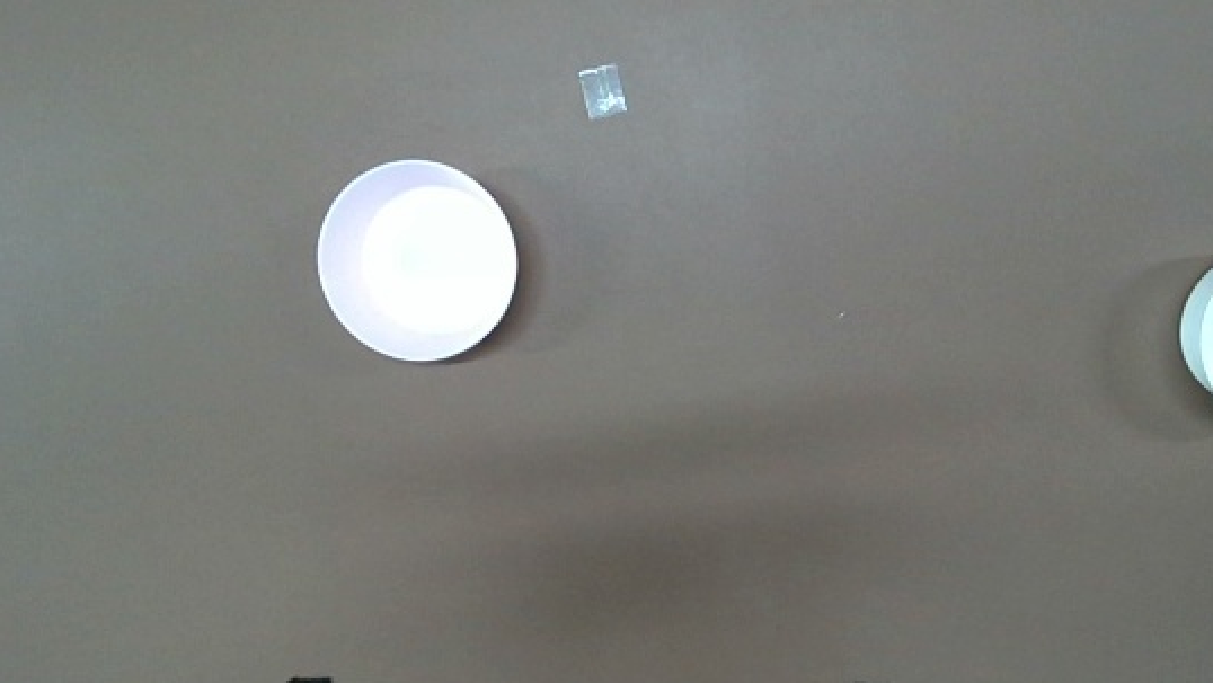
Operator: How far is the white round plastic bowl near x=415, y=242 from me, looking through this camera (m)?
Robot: Around 0.555 m.
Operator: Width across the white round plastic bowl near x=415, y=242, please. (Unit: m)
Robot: I'd estimate 0.123 m.
